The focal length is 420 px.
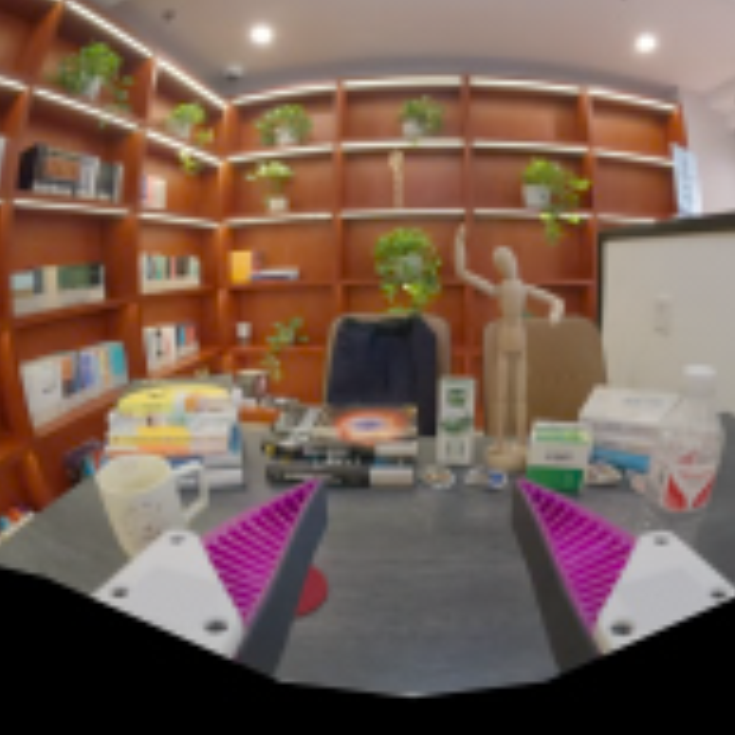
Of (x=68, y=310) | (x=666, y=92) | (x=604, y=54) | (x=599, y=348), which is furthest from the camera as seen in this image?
(x=666, y=92)

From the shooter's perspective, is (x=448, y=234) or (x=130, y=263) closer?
(x=130, y=263)

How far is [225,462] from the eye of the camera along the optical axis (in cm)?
58.1

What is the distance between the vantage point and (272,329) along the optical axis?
2.818 meters

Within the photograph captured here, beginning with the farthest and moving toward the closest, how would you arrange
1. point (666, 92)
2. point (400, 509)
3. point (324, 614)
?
1. point (666, 92)
2. point (400, 509)
3. point (324, 614)

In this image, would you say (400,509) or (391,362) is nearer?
(400,509)

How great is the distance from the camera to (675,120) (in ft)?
6.057

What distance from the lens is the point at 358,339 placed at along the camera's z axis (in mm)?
1250

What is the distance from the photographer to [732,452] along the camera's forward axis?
479 millimetres

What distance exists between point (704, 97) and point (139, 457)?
3498 millimetres

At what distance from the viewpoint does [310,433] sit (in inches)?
25.60

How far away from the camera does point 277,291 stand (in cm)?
275.4

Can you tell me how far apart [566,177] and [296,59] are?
184.5 cm

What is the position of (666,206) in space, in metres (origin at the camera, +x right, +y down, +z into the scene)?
(2.032, -1.064, 2.135)

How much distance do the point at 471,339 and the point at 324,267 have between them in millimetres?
1052

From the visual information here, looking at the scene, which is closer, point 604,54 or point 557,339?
point 557,339

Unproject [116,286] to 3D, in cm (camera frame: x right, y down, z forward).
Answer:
(-127.0, -35.7, 176.3)

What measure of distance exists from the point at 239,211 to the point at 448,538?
105.96 inches

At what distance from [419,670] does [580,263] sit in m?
2.619

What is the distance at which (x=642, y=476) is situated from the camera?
0.486 metres

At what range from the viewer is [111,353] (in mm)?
1720

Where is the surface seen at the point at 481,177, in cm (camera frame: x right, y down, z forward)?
(69.0, -116.9, 231.0)

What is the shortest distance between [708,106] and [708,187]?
672mm
